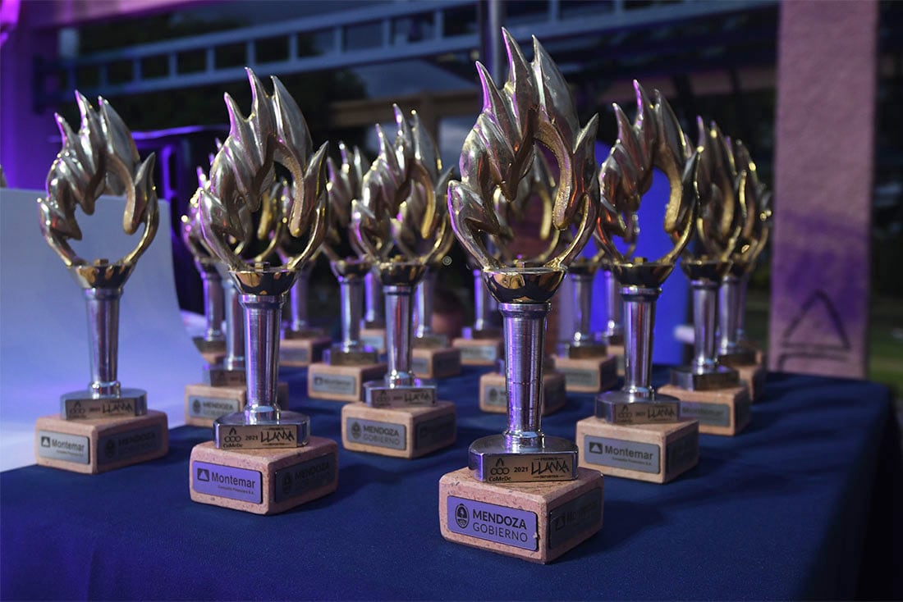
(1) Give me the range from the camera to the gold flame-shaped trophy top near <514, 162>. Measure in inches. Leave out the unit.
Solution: 28.7
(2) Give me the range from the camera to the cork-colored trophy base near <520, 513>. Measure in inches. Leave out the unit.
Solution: 27.2
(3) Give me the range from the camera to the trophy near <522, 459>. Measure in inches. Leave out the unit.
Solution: 28.2
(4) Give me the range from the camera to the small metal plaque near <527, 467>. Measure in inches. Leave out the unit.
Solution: 28.2
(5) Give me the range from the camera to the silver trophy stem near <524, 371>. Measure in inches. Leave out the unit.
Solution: 29.1
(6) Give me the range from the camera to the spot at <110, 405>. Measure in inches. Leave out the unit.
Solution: 35.4
